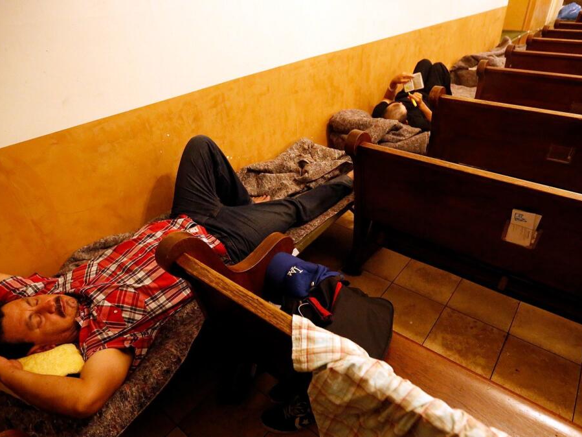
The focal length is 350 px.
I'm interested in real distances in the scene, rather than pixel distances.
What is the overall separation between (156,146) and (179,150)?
0.41 ft

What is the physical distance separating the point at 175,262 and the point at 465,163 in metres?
1.49

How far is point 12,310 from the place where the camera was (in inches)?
46.4

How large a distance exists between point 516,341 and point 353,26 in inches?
91.1

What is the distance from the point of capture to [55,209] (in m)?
1.51

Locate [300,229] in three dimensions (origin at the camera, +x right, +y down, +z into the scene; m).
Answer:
(0.05, 0.05, 1.79)

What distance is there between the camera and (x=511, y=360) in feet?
4.70

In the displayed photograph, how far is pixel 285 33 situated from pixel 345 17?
0.62 metres

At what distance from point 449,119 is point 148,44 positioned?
1469mm

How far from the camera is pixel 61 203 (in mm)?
1517

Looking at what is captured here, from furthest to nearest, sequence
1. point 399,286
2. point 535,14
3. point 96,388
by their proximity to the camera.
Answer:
point 535,14 > point 399,286 > point 96,388

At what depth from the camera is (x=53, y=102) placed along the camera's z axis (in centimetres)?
141

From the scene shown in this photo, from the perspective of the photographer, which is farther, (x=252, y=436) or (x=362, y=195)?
(x=362, y=195)

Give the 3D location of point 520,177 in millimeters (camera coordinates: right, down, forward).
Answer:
(1103, -197, 1602)

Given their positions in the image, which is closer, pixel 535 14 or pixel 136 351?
pixel 136 351

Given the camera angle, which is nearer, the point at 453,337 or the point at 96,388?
the point at 96,388

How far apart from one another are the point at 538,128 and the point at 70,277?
80.3 inches

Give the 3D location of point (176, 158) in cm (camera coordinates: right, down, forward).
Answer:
(-59, -31, 186)

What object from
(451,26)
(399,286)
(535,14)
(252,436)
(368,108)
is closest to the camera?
(252,436)

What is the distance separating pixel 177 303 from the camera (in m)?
1.36

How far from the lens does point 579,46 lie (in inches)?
102

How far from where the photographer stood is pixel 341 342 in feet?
1.92

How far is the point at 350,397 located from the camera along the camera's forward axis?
567mm
